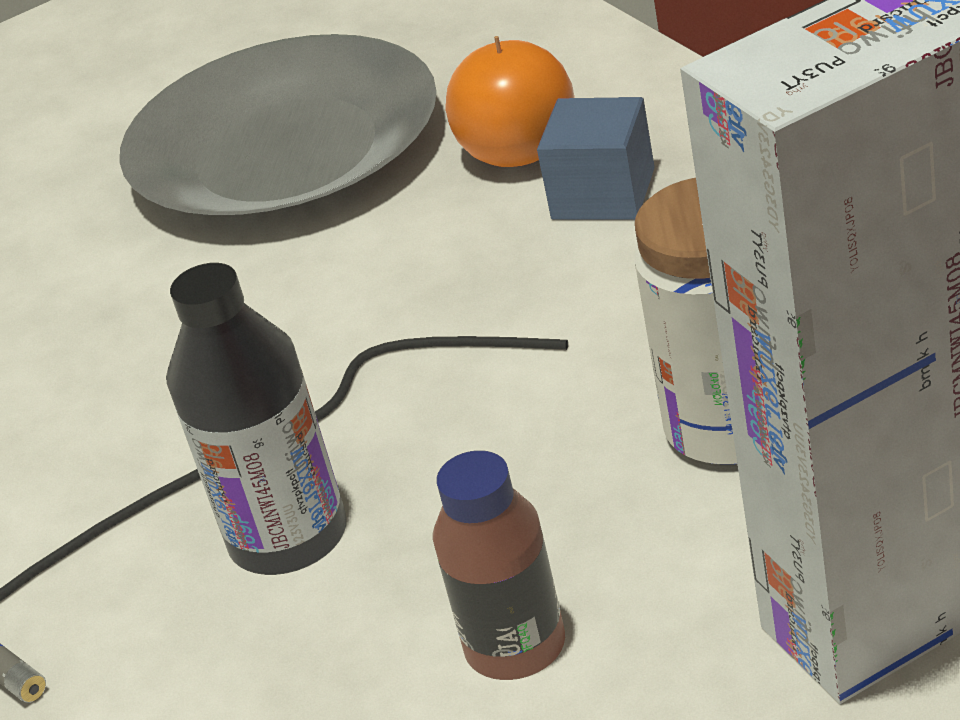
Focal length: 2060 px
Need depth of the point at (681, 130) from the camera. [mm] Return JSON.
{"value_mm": 1198}
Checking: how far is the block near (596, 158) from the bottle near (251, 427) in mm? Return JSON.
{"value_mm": 295}
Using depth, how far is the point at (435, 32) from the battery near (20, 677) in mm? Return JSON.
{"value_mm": 574}
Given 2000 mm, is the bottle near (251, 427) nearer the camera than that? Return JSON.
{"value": true}
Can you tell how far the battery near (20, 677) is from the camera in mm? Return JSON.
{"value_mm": 927}
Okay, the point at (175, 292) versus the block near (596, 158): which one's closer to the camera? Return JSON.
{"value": "point at (175, 292)"}
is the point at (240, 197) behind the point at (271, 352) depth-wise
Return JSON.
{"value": true}
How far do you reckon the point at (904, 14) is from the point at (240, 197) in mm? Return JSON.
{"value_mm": 586}
